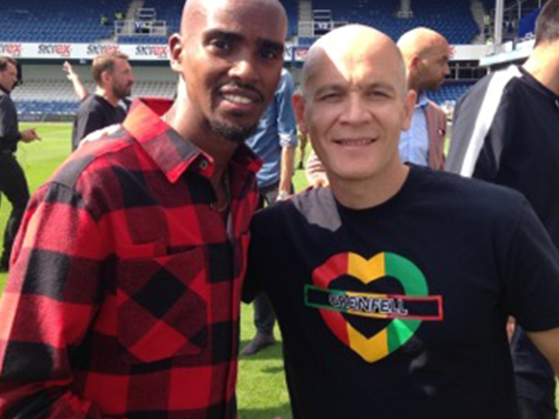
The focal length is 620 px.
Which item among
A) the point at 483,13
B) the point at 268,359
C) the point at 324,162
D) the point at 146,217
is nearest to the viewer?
the point at 146,217

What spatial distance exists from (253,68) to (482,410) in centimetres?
98

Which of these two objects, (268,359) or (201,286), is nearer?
(201,286)

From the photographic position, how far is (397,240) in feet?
4.86

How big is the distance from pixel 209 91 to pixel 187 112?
0.08 meters

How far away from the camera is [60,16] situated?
142ft

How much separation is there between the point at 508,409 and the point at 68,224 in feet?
3.69

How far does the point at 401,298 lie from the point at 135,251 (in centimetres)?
62

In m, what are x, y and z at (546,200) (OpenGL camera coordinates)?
(1.10, 0.04, -2.53)

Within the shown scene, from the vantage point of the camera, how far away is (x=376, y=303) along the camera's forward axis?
4.83ft

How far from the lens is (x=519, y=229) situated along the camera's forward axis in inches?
55.7

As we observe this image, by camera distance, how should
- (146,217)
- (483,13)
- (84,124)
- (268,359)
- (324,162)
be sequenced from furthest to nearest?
1. (483,13)
2. (84,124)
3. (268,359)
4. (324,162)
5. (146,217)

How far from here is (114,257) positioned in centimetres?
127

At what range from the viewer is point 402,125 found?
1597 millimetres

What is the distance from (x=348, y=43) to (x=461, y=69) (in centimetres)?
4096

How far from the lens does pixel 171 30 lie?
41.1m

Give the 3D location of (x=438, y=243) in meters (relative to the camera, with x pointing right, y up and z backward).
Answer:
(0.37, -0.08, -1.45)

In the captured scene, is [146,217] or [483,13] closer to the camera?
[146,217]

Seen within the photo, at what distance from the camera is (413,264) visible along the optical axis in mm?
1458

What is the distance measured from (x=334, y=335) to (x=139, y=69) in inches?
1716

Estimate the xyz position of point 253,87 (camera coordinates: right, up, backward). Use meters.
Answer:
(-0.06, 0.29, -1.47)

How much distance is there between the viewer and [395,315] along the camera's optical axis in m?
1.46

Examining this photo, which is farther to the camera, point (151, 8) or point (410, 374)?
point (151, 8)
